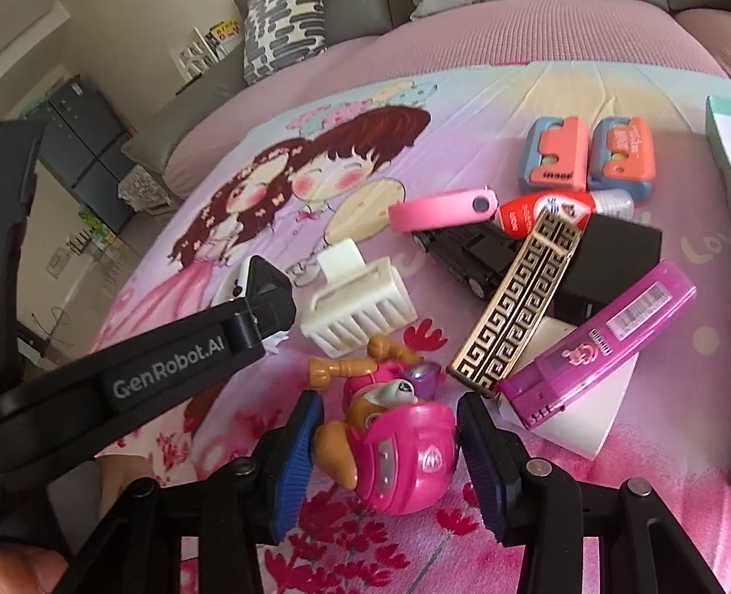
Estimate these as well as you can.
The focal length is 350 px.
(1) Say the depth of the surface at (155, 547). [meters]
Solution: approx. 0.05 meters
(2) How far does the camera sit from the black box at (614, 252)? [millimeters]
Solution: approx. 117 millimeters
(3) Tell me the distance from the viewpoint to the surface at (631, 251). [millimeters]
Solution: approx. 114 millimeters
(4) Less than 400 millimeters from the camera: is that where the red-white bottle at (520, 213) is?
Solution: yes
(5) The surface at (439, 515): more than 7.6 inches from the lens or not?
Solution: no
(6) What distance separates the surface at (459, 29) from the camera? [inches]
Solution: approx. 18 inches
